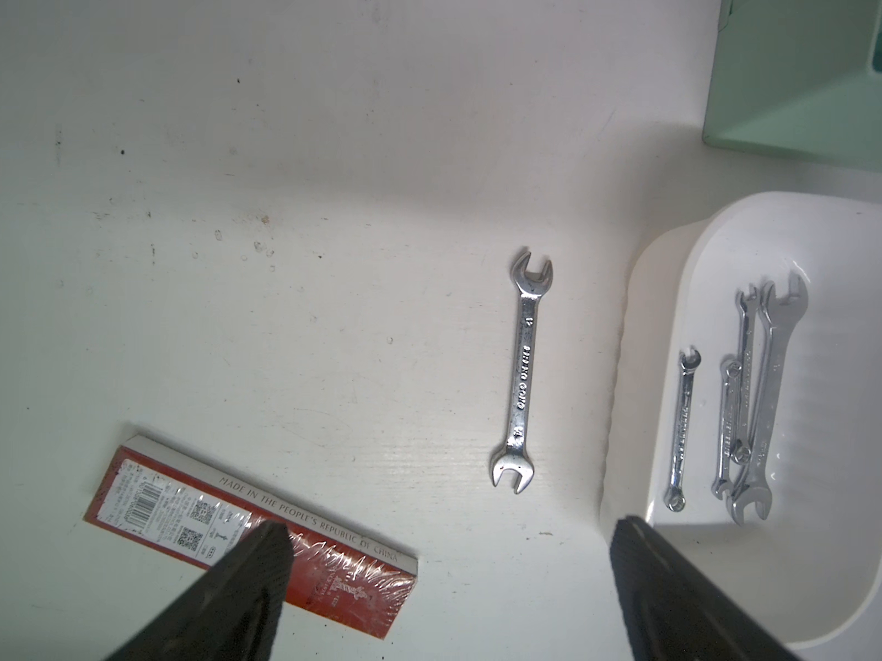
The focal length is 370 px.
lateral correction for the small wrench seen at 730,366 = right
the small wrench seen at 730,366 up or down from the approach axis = down
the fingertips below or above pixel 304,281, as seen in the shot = below
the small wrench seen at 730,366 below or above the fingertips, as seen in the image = above
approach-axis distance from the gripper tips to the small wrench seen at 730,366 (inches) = 6
